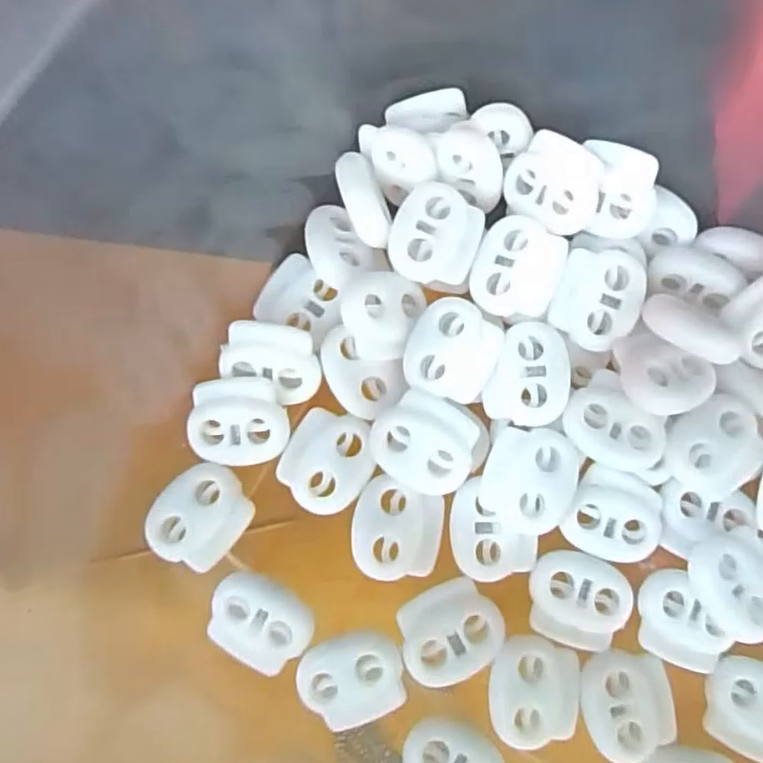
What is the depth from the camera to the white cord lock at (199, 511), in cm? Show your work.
Opposite edges: (232, 472), (162, 559)
Real size parallel to the image plane ≈ 2.4 cm
Apparent size = √((232 - 162)² + (559 - 472)²) = 112 px
Focal length ≈ 640 px
Depth = focal length × real size / apparent size = 640 × 2.4 / 112 = 13.7 cm
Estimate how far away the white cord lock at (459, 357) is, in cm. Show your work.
Opposite edges: (469, 301), (436, 396)
Real size parallel to the image plane ≈ 2.1 cm
Apparent size = √((469 - 436)² + (396 - 301)²) = 101 px
Depth = focal length × real size / apparent size = 640 × 2.1 / 101 = 13.3 cm
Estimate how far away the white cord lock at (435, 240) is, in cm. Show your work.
Opposite edges: (452, 187), (417, 283)
Real size parallel to the image plane ≈ 2.2 cm
Apparent size = √((452 - 417)² + (283 - 187)²) = 102 px
Depth = focal length × real size / apparent size = 640 × 2.2 / 102 = 13.8 cm
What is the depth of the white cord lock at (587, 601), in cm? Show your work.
Opposite edges: (531, 601), (634, 601)
Real size parallel to the image plane ≈ 2.2 cm
Apparent size = 634 - 531 = 103 px
Depth = focal length × real size / apparent size = 640 × 2.2 / 103 = 13.7 cm
